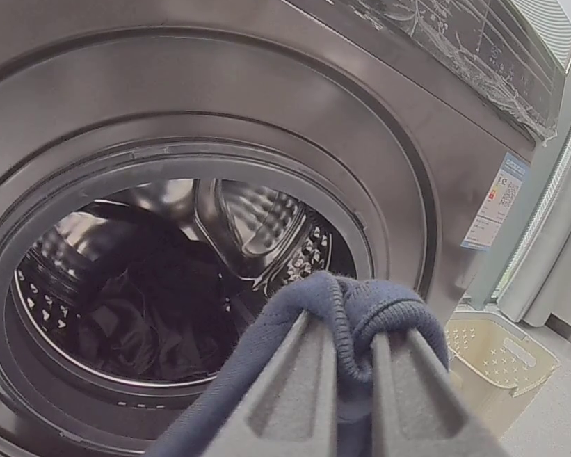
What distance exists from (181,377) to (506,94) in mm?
461

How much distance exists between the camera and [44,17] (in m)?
0.147

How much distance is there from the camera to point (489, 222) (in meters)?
0.365

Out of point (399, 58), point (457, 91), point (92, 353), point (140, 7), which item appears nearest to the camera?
point (140, 7)

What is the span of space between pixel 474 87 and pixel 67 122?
0.973 ft

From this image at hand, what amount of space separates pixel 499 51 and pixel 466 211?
0.161 metres

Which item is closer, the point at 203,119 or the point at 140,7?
the point at 140,7

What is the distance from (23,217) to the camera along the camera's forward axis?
0.199m

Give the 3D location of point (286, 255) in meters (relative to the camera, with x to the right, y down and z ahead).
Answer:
(0.002, 0.049, 0.673)

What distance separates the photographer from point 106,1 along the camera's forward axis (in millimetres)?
152

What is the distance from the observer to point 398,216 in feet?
1.026

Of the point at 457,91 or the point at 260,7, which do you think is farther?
the point at 457,91

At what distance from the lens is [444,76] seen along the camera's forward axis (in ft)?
0.792

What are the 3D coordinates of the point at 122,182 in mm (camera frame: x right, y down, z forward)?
(-96, -23, 208)

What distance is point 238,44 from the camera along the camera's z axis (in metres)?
0.191

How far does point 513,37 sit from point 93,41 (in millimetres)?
330

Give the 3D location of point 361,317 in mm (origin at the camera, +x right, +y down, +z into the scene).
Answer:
(16, 20, 79)

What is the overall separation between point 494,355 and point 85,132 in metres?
1.104

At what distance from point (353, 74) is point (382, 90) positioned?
0.027m

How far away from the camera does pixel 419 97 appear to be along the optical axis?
0.805 feet

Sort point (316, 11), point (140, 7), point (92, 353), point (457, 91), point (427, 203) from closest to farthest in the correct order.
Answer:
1. point (140, 7)
2. point (316, 11)
3. point (457, 91)
4. point (427, 203)
5. point (92, 353)

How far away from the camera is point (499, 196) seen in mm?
351
